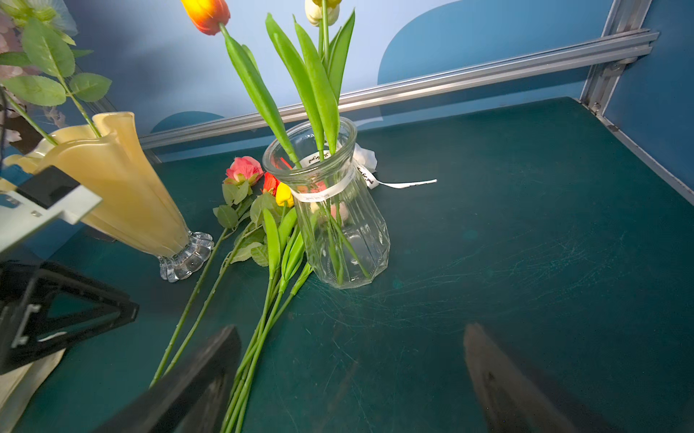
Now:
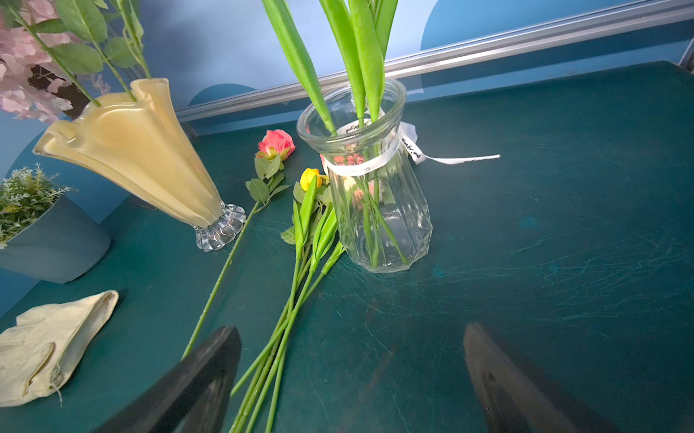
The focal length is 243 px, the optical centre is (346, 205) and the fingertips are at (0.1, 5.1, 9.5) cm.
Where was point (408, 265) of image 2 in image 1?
[371, 279]
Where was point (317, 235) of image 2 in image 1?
[286, 257]
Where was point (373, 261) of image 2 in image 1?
[339, 278]
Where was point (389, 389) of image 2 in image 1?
[355, 397]
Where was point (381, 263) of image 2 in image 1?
[346, 280]
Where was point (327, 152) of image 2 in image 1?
[291, 182]
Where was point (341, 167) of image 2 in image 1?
[304, 194]
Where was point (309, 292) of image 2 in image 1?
[278, 314]
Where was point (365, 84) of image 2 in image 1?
[323, 123]
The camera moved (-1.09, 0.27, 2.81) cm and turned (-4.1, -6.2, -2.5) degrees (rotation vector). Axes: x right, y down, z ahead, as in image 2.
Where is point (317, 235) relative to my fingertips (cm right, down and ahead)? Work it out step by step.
Same point in image 1: (286, 257)
Lens distortion: small
Without the rotation = (286, 257) rotated by (4.1, 6.2, 2.5) degrees = (312, 236)
Parallax in x = 312 - 317 = -5 px, too small to triangulate
Depth ≈ 33.0 cm
Right of the camera ≈ -3.9 cm
Down from the camera ≈ 3.7 cm
Offset = (right, down, depth) - fingertips = (-3.9, 3.7, 33.0) - (0.1, 5.1, 9.5) = (-4.0, -1.4, 23.5) cm
Between the fingers? no
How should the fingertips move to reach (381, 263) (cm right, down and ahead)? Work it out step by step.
Same point in image 1: (346, 280)
Lens distortion: small
Without the rotation = (346, 280) rotated by (4.1, 6.2, 2.5) degrees = (369, 262)
Parallax in x = 369 - 381 = -12 px
Pixels from centre = 369 - 346 = 23 px
Depth = (focal length · move right - pixels from centre · move ahead) / parallax = (243 · (-1.09) - 23 · 2.81) / (-12) = (-264.87 - 64.63) / (-12) = -329.5 / (-12) = 27.5 cm
Right of the camera ≈ 3.9 cm
Down from the camera ≈ 6.1 cm
Offset = (right, down, depth) - fingertips = (3.9, 6.1, 27.5) - (0.1, 5.1, 9.5) = (3.8, 1.0, 18.0) cm
Between the fingers? no
